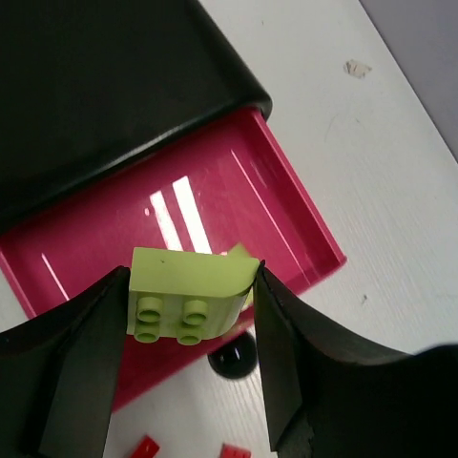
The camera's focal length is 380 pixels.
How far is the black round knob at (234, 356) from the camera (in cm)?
23.0
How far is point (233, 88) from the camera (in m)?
0.207
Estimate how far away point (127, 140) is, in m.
0.193
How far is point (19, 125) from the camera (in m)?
0.192
